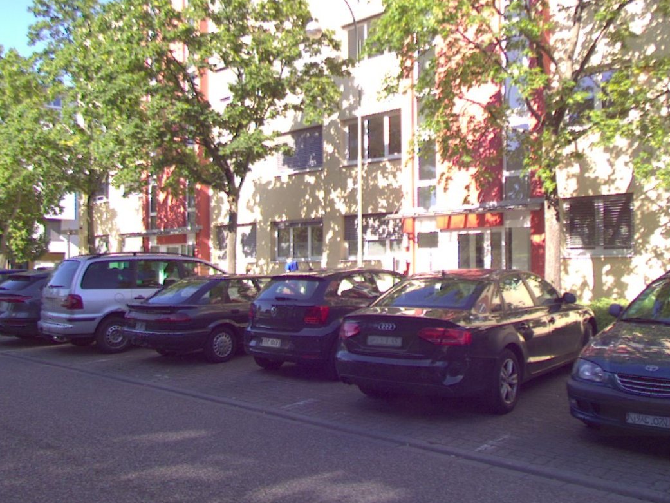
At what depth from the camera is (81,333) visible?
11.0m

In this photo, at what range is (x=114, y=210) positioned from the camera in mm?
34674

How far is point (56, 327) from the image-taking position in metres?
11.2

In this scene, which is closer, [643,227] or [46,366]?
[46,366]

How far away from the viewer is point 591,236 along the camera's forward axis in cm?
1708

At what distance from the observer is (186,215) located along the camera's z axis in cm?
2950

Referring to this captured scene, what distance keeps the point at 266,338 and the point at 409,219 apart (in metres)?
11.5

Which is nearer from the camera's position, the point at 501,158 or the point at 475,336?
the point at 475,336

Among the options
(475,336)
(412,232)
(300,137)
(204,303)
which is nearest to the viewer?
(475,336)

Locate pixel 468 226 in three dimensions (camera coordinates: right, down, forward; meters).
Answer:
(4.00, -0.73, 18.98)

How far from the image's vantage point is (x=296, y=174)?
25.3m

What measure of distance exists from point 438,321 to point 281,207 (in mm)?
19790

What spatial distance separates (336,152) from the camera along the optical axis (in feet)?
77.0

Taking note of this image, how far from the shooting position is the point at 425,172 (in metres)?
21.2

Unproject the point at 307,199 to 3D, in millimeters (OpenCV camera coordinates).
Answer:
(-1016, -1919, 24490)

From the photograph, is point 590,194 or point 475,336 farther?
point 590,194

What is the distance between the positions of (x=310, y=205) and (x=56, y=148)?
931cm

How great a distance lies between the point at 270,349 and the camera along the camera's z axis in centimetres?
850

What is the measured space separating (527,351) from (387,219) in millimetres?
15576

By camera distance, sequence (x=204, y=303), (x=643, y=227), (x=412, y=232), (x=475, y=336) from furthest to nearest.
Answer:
1. (x=412, y=232)
2. (x=643, y=227)
3. (x=204, y=303)
4. (x=475, y=336)

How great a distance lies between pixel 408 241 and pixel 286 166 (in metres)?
8.55

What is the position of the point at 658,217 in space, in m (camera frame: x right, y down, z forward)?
(8.10, -0.82, 15.75)

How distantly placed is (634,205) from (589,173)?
11.1 ft
